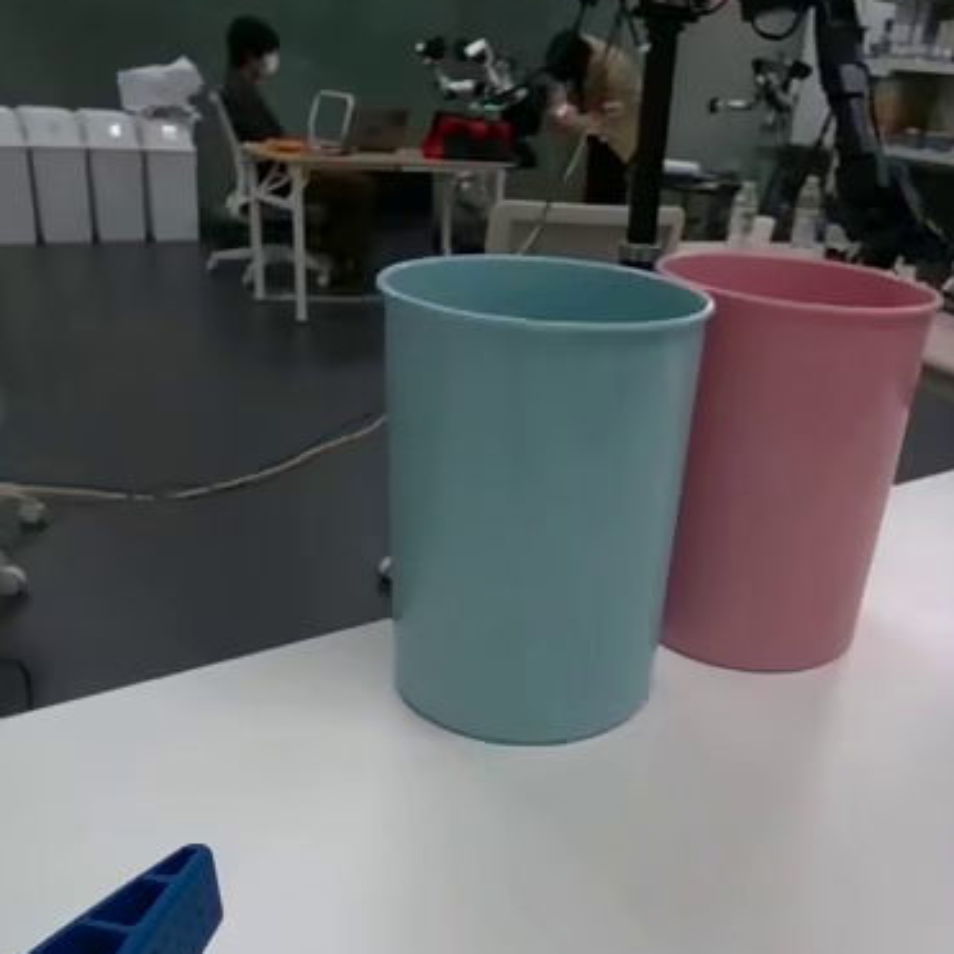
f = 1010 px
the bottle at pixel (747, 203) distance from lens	265.5 centimeters
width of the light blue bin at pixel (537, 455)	14.2 centimeters
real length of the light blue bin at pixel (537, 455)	26.6 centimeters
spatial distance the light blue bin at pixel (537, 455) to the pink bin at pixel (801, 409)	16.2 centimeters
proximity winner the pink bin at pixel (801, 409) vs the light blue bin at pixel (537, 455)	the light blue bin
